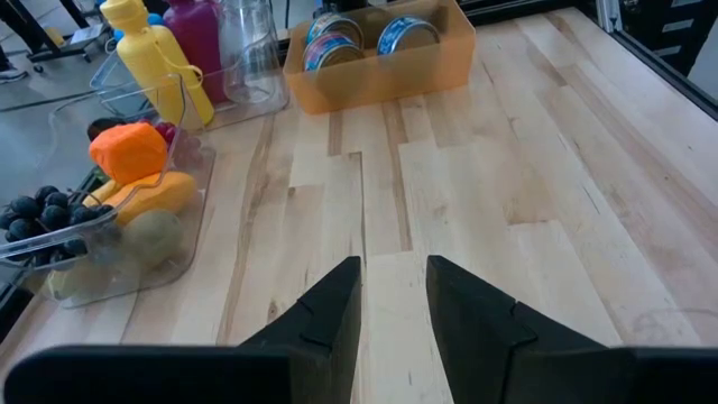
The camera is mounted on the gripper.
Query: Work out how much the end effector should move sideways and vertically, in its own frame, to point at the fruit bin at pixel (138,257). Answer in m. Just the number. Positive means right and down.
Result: [-0.220, 0.106]
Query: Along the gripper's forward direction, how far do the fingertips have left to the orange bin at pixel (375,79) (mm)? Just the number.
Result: 407
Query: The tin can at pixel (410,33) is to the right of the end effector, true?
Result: yep
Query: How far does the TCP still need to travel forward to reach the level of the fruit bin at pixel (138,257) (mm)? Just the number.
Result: 203
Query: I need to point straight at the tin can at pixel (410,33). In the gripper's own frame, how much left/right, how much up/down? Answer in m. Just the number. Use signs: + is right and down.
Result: [0.049, -0.105]
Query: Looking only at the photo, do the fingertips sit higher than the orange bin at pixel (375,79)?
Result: nope
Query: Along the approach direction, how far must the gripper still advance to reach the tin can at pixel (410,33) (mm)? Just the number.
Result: 413
